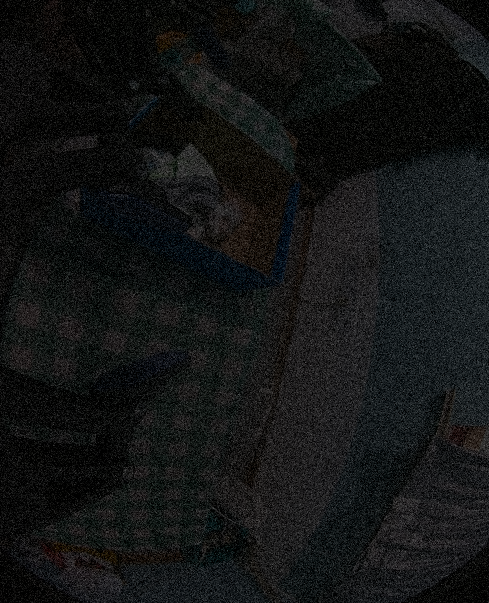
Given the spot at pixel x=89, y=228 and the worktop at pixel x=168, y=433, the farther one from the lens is the worktop at pixel x=168, y=433.
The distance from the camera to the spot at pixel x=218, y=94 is 43.9 centimetres.
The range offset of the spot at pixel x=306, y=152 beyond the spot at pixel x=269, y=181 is 58.4 centimetres.
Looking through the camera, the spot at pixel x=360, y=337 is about 75.5 centimetres away.
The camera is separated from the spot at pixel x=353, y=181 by 103.5 centimetres.
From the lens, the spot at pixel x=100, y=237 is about 28.3 centimetres away.
